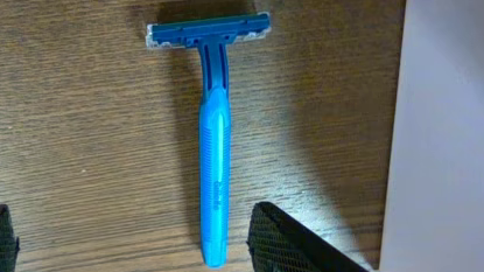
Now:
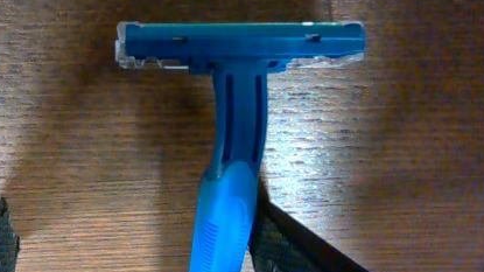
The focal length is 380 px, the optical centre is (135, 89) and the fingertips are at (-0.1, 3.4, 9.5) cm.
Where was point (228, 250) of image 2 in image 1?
[219, 144]
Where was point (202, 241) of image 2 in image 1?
[204, 143]
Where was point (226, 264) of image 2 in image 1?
[220, 153]
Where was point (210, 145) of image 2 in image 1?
[202, 93]
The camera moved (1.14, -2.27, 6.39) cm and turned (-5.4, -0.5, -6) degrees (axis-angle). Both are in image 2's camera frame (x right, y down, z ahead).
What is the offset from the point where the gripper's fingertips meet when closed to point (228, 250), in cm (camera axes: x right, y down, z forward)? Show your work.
Match in image 1: (219, 144)
Lens distortion: small
Corrected for the turn = (219, 144) rotated by (5.4, 0.5, 6) degrees = (217, 117)
Parallax in y = 117 - 250 = -133 px
Pixels from centre = 117 - 89 = 28 px
Depth = (focal length * move down - pixels from centre * move ahead) / parallax = (380 * (-2.27) - 28 * 6.39) / (-133) = (-862.6 - 178.92) / (-133) = -1041.52 / (-133) = 7.8 cm
Right of the camera = (x - centre x) * depth / focal length = (228 - 135) * 7.8 / 380 = 1.9 cm
Down from the camera = (y - centre y) * depth / focal length = (250 - 89) * 7.8 / 380 = 3.3 cm
Offset = (right, down, depth) - fingertips = (1.9, 3.3, 7.8) - (-0.1, 3.4, 9.5) = (2.0, -0.1, -1.7) cm
Would closing now pinch that exact spot? maybe
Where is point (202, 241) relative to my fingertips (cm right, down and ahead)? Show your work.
Match in image 1: (204, 143)
Lens distortion: small
Corrected for the turn = (204, 143) rotated by (5.4, 0.5, 6) degrees = (203, 114)
Parallax in y = 114 - 241 = -127 px
Pixels from centre = 114 - 89 = 25 px
Depth = (focal length * move down - pixels from centre * move ahead) / parallax = (380 * (-2.27) - 25 * 6.39) / (-127) = (-862.6 - 159.75) / (-127) = -1022.35 / (-127) = 8.1 cm
Right of the camera = (x - centre x) * depth / focal length = (202 - 135) * 8.1 / 380 = 1.4 cm
Down from the camera = (y - centre y) * depth / focal length = (241 - 89) * 8.1 / 380 = 3.2 cm
Offset = (right, down, depth) - fingertips = (1.4, 3.2, 8.1) - (-0.1, 3.4, 9.5) = (1.5, -0.2, -1.4) cm
Would closing now pinch that exact spot? yes
